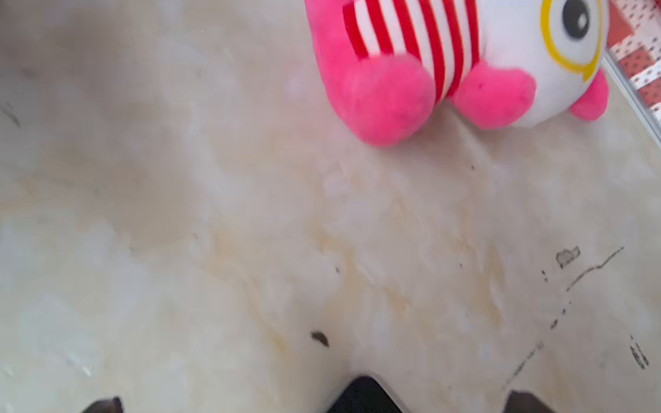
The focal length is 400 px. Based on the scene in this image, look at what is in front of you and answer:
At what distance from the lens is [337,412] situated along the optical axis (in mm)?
211

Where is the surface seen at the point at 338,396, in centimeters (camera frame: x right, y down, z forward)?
(0.4, 9.5, 21.6)

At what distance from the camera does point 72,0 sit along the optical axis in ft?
0.75

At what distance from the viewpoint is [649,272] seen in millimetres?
316

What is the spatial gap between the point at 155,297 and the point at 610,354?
29.4 centimetres

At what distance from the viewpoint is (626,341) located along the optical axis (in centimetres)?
29.0

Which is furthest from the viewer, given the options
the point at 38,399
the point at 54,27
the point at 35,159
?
the point at 54,27

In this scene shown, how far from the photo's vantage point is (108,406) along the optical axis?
0.09m

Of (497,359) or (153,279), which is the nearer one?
(153,279)

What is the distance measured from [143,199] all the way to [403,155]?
16.6 centimetres

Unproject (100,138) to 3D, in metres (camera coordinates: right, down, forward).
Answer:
(-0.127, -0.035, 0.213)

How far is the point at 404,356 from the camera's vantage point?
23.5 centimetres

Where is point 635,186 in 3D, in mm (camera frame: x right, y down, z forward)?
(246, -15, 339)

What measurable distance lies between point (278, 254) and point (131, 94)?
122 millimetres

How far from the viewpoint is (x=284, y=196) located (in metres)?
0.24

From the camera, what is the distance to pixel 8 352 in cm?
17.4

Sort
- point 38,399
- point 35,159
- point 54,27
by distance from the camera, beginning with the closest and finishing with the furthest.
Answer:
point 38,399 → point 35,159 → point 54,27

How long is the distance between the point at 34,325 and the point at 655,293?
1.319ft

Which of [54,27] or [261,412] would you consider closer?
[261,412]

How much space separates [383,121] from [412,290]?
10.0cm

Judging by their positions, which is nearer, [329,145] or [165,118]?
[165,118]

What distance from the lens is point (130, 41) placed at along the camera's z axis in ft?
0.77

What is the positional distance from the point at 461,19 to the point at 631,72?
274 millimetres
